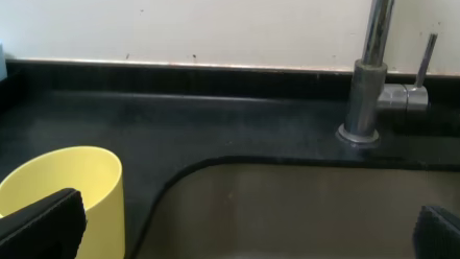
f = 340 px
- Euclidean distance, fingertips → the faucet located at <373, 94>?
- The faucet located at <373, 94> is 33.1 centimetres away.
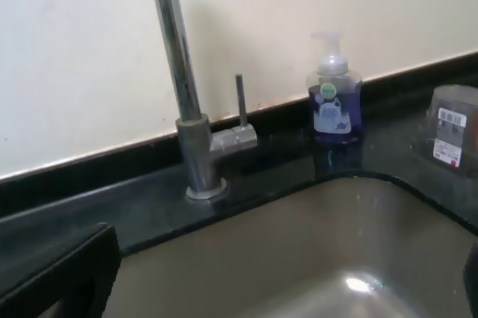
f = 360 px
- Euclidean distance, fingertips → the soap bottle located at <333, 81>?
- The soap bottle located at <333, 81> is 43.3 centimetres away.
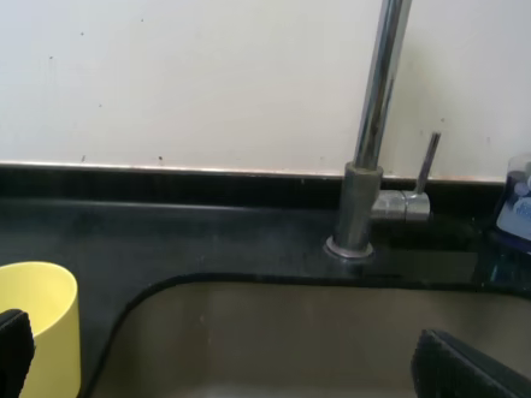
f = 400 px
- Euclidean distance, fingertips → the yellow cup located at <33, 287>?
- The yellow cup located at <33, 287> is 21.6 centimetres away.
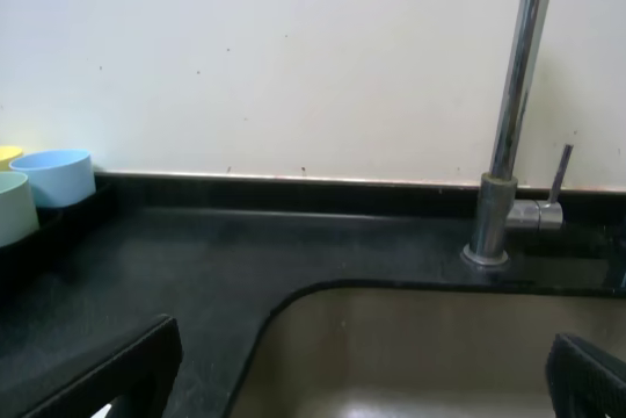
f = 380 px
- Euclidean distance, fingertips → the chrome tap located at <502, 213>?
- The chrome tap located at <502, 213> is 33.3 centimetres away.
